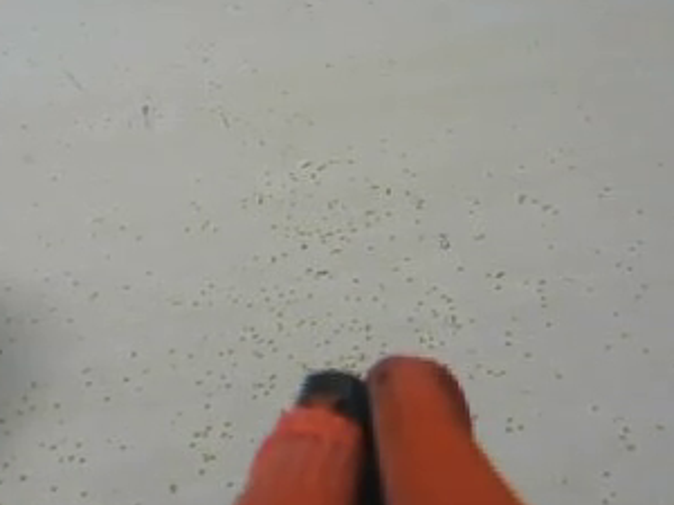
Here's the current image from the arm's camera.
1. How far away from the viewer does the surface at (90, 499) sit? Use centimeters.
35.1
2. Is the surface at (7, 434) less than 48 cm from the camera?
Yes
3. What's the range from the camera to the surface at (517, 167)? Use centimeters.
45.8
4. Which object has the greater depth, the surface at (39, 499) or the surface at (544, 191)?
surface at (544, 191)
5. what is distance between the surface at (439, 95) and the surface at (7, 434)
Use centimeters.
24.4
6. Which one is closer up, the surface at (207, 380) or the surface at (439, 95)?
surface at (207, 380)
